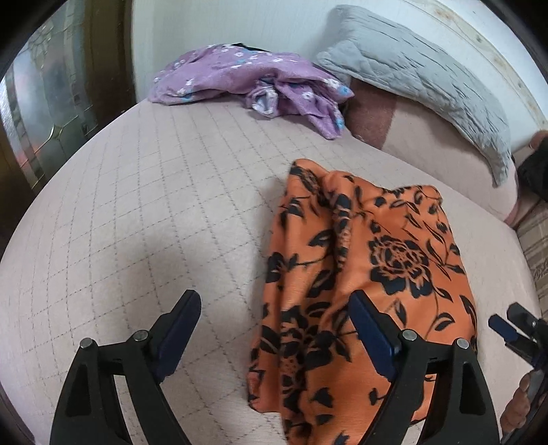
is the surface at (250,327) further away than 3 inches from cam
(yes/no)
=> yes
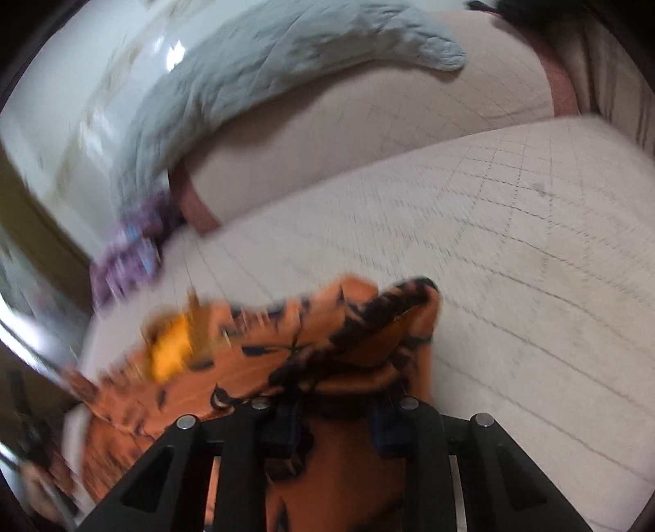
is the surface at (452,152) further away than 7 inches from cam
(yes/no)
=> yes
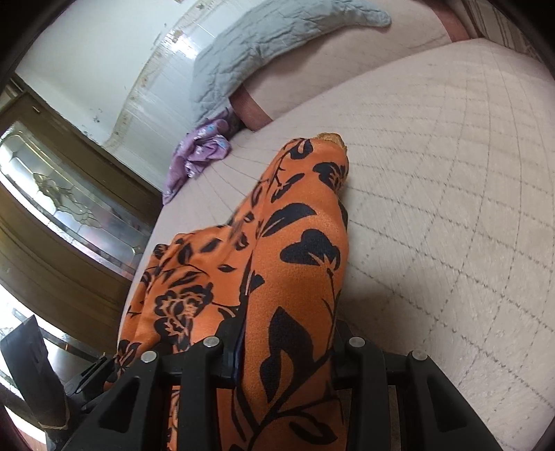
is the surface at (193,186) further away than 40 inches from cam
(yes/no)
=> no
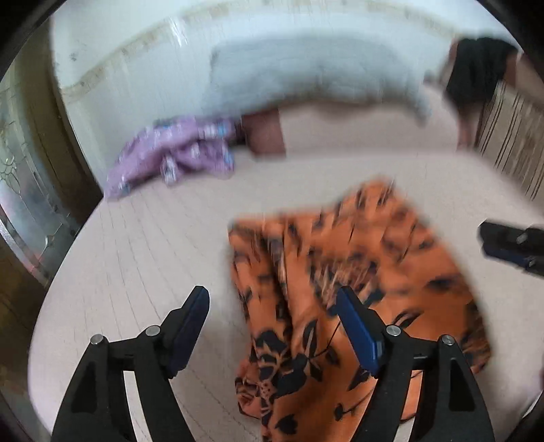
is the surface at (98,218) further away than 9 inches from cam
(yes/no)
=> yes
